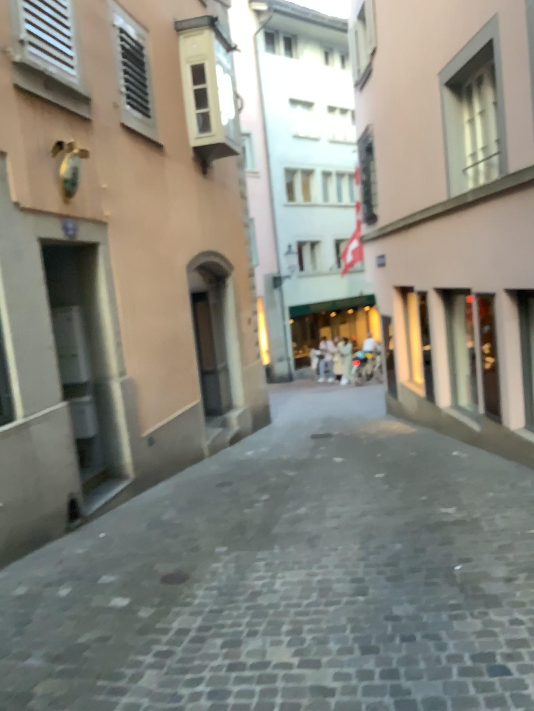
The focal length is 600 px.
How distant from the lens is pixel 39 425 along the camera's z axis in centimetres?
465

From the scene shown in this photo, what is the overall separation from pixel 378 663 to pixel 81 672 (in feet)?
4.32

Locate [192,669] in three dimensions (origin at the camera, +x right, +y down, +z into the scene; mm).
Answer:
(-323, 1410, 2627)

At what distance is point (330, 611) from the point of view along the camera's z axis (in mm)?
3039

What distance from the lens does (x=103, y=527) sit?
4867 millimetres

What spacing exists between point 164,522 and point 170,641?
81.2 inches

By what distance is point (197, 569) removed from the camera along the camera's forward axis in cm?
383

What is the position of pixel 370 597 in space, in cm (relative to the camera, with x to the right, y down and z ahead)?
(55, 131, 316)

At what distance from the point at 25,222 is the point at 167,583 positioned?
291 cm

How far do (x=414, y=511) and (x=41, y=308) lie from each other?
132 inches

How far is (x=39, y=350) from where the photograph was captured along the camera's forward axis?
4750 millimetres

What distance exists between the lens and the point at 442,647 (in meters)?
2.58

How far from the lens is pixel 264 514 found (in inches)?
196

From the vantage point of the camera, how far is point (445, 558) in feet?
11.9

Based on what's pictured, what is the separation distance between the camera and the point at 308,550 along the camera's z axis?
400 centimetres

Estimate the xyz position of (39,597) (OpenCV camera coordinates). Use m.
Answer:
(-1.34, 1.48, 3.55)
